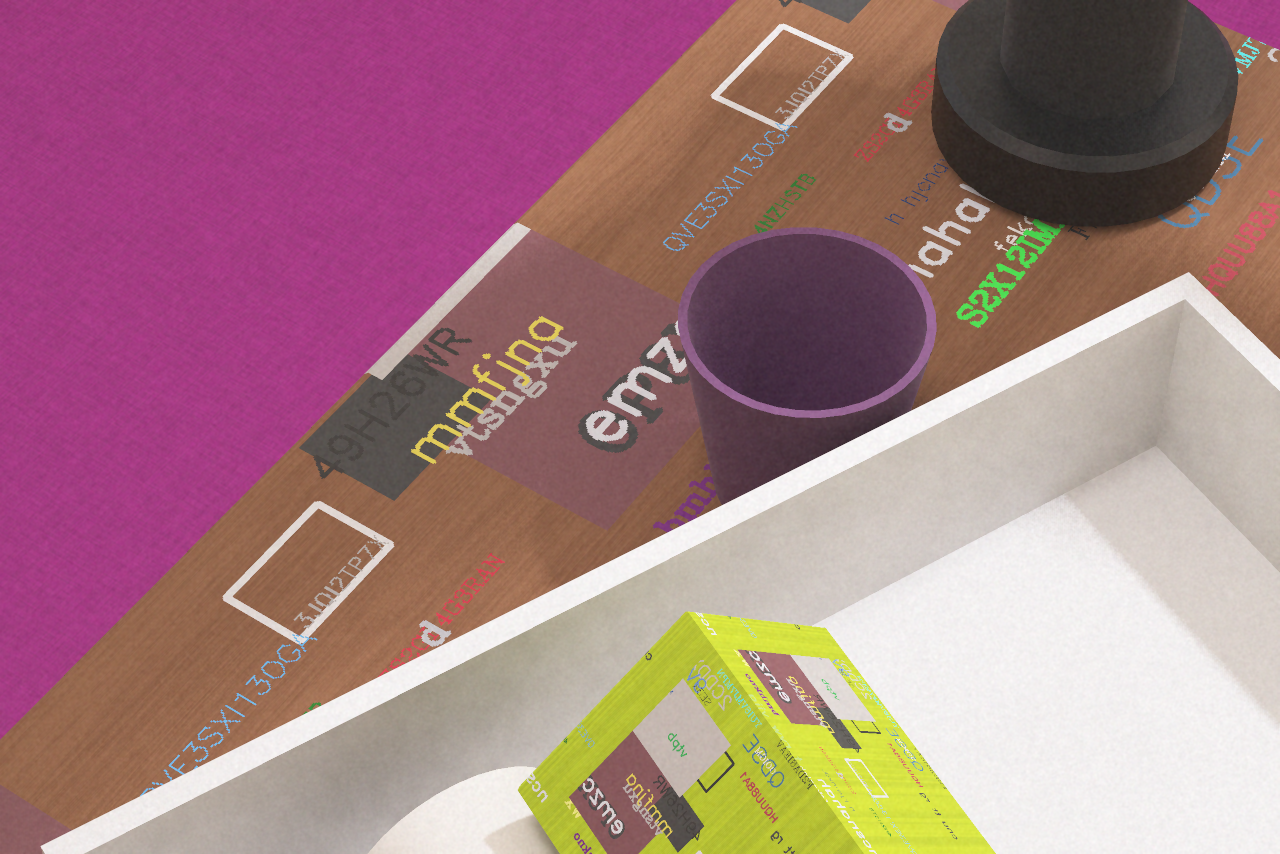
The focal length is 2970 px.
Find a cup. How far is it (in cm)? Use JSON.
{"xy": [799, 349], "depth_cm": 98.5}
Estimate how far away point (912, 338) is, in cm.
94.5
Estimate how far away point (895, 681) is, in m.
0.93
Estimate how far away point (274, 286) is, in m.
2.12
